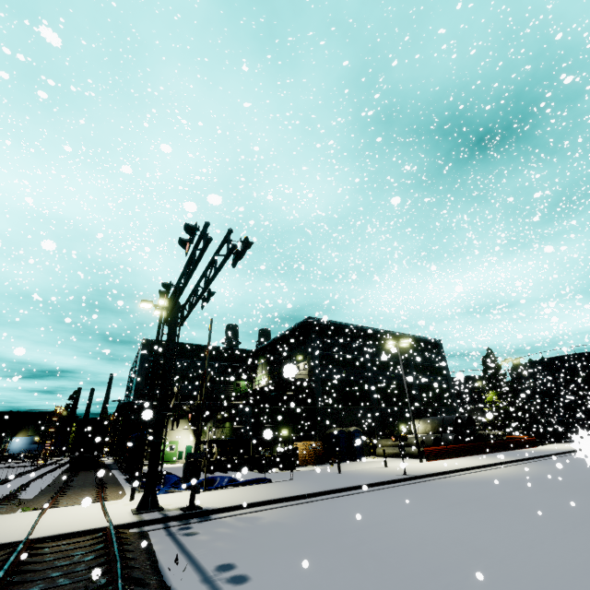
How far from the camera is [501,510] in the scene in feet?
33.7

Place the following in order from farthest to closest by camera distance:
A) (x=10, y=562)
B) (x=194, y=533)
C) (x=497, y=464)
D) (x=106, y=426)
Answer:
(x=106, y=426), (x=497, y=464), (x=194, y=533), (x=10, y=562)

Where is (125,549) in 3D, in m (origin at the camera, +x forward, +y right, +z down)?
(7.71, -4.42, 6.66)

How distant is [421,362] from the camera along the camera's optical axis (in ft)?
140

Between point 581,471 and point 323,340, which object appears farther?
point 323,340

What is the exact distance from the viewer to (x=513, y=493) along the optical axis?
12625mm

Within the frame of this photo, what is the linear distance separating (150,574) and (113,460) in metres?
54.8

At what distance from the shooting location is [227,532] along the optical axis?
9.30 m

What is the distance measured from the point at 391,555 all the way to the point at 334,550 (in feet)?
4.58

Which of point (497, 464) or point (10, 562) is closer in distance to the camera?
point (10, 562)

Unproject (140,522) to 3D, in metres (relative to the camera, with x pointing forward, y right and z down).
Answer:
(10.06, -5.27, 7.75)

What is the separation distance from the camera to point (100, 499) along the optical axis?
14406mm

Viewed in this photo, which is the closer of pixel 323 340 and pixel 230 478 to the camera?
pixel 230 478

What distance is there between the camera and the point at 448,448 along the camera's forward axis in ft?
82.7

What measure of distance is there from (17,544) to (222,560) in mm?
6419

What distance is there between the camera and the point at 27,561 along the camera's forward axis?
7207mm

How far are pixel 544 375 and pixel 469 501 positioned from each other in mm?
51048

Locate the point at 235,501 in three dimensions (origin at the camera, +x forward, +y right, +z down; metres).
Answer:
(12.31, -2.48, 8.64)

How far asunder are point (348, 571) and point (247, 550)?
287cm

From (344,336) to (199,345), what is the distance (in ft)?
69.6

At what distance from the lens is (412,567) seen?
6316 mm

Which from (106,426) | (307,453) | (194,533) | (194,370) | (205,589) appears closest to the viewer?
(205,589)

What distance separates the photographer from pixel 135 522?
10.0 metres
